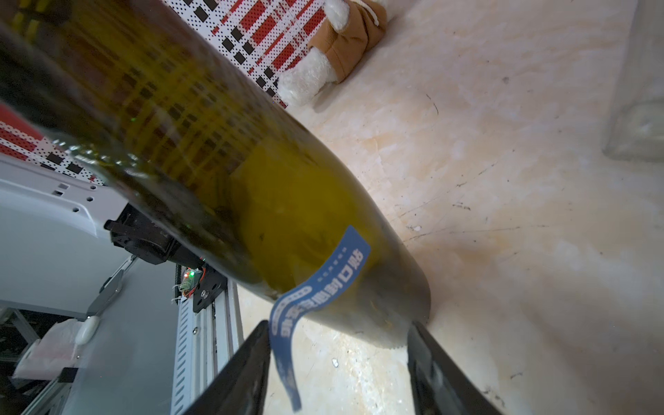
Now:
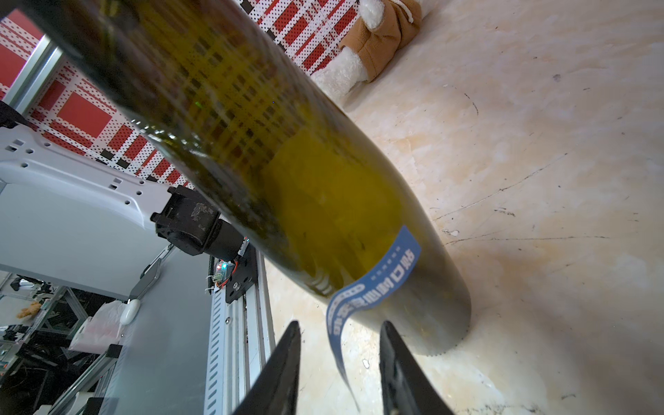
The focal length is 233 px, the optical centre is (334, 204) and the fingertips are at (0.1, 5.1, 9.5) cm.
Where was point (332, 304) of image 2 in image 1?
[278, 306]
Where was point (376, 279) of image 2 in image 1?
[323, 280]
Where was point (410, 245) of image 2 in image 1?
[358, 245]
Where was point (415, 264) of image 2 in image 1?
[364, 263]
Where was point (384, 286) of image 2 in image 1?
[332, 287]
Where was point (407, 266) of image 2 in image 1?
[356, 266]
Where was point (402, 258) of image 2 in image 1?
[350, 258]
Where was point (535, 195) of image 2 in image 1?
[488, 190]
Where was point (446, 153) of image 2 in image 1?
[410, 151]
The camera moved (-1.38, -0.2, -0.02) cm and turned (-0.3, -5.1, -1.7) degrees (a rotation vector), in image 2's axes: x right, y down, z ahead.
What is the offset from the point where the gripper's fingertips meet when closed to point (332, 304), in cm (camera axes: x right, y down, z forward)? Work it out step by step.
Match in image 1: (278, 306)
Lens distortion: small
With the camera's turn undone = (278, 306) rotated by (0.3, 5.1, 1.7) degrees = (297, 301)
Parallax in x = 297 - 332 = -35 px
Pixels from centre = 297 - 334 = -37 px
Depth = (focal length * move right - pixels from centre * move ahead) / parallax = (233 * (-1.38) - (-37) * (-0.02)) / (-35) = (-321.54 - 0.74) / (-35) = -322.28 / (-35) = 9.2 cm
Right of the camera ≈ -0.1 cm
Down from the camera ≈ 3.7 cm
From the fingertips = (right, down, depth) - fingertips = (-0.1, 3.7, 9.2) - (0.1, 5.1, 9.5) = (-0.2, -1.4, -0.3) cm
Between the fingers? maybe
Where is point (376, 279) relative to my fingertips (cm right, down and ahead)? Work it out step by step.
Match in image 1: (323, 280)
Lens distortion: small
With the camera's turn undone = (323, 280) rotated by (0.3, 5.1, 1.7) degrees = (342, 279)
Parallax in x = 342 - 376 = -34 px
Pixels from centre = 342 - 334 = 8 px
Depth = (focal length * move right - pixels from centre * move ahead) / parallax = (233 * (-1.38) - 8 * (-0.02)) / (-34) = (-321.54 - (-0.16)) / (-34) = -321.38 / (-34) = 9.5 cm
Right of the camera ≈ 1.7 cm
Down from the camera ≈ 2.8 cm
From the fingertips = (right, down, depth) - fingertips = (1.7, 2.8, 9.5) - (0.1, 5.1, 9.5) = (1.6, -2.3, 0.0) cm
Between the fingers? no
